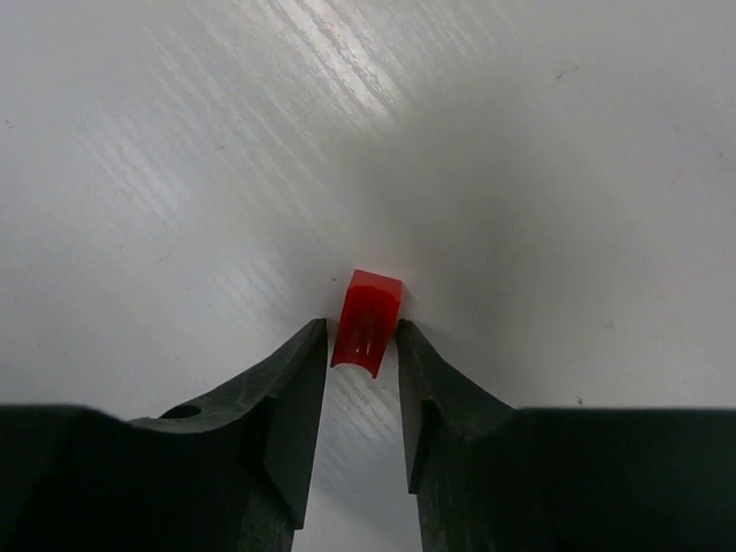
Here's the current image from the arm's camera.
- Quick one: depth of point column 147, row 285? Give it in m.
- roughly 0.149 m
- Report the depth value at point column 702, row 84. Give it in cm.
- roughly 12.2 cm
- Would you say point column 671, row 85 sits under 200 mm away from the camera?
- yep
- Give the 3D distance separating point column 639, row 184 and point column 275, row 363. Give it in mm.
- roughly 113 mm
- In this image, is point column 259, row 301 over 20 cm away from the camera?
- nope
